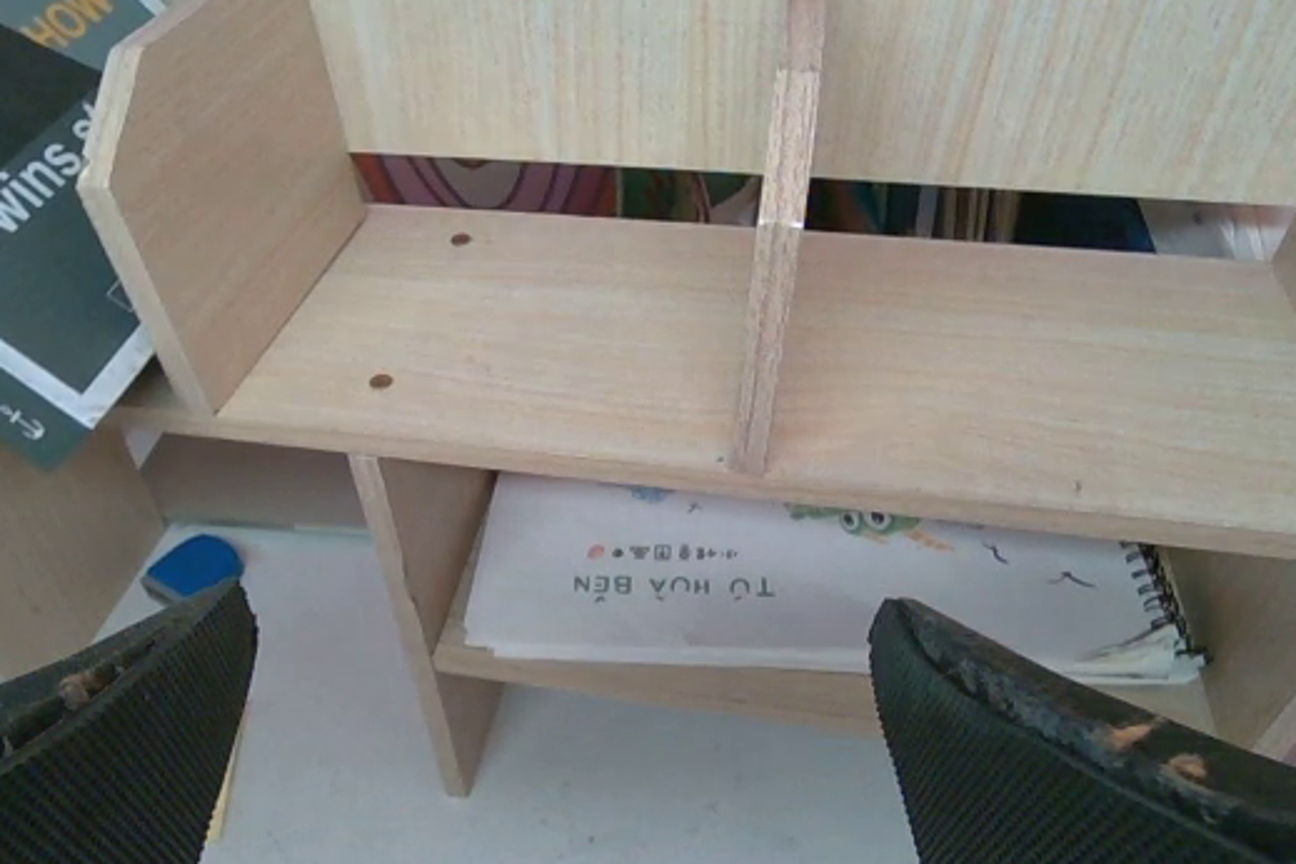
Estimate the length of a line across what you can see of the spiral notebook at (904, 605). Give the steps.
True size ≈ 28.6 cm
Edges: (478, 562), (1186, 635)
Apparent size = √((1186 - 478)² + (635 - 562)²) = 712 px
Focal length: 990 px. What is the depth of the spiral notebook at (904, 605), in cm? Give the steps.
Distance = focal length × true size / apparent size = 990 × 28.6 / 712 = 39.8 cm
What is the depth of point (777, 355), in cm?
27.3
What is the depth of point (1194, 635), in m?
0.395
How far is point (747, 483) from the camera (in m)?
0.309
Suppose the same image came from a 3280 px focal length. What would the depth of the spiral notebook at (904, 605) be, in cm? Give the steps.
Distance = focal length × true size / apparent size = 3280 × 28.6 / 712 = 131.8 cm
